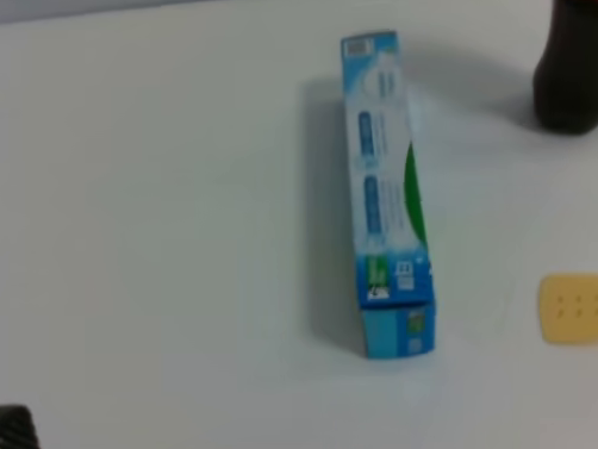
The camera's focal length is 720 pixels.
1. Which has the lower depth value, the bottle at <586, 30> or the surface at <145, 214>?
the bottle at <586, 30>
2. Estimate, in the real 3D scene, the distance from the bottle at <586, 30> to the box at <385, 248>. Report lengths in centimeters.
20.2 cm
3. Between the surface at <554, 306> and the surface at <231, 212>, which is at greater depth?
the surface at <231, 212>
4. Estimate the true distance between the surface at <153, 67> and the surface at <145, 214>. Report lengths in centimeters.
18.6 cm
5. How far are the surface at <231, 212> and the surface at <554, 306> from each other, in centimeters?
23.7 cm
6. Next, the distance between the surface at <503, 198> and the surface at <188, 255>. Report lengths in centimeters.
23.1 cm
